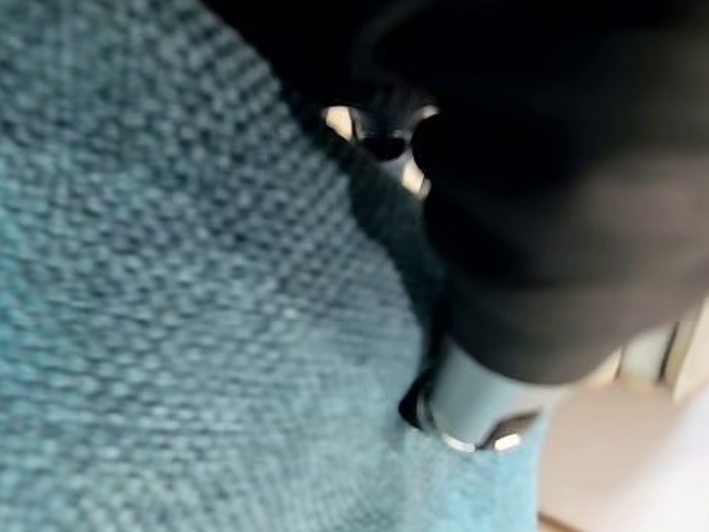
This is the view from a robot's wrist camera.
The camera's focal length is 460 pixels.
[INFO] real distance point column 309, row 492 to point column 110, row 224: 0.060 metres.
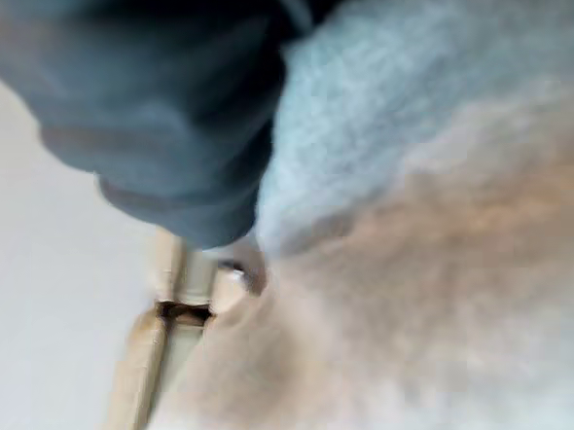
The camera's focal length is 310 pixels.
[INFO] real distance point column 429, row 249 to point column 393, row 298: 0.024 metres.
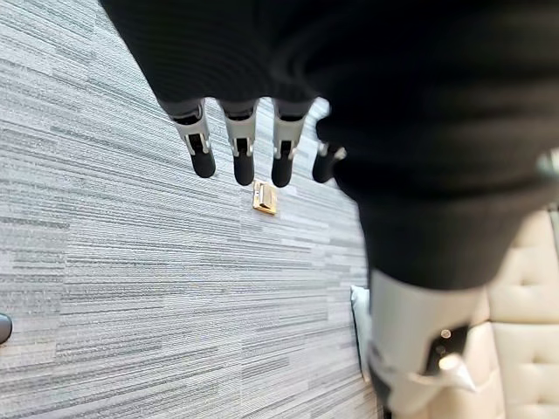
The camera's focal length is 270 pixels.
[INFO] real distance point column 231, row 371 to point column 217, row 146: 0.651 metres.
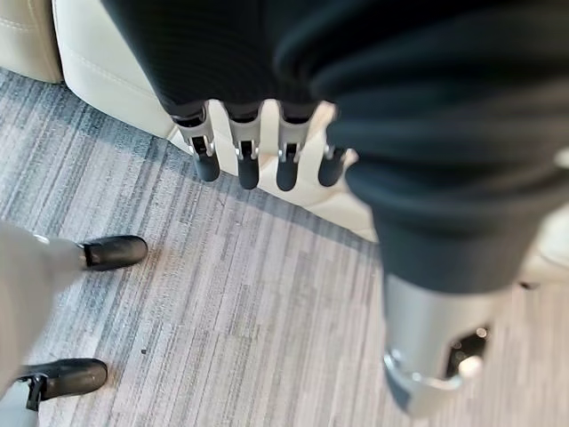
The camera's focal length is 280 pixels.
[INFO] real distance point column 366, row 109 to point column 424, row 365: 0.068 metres.
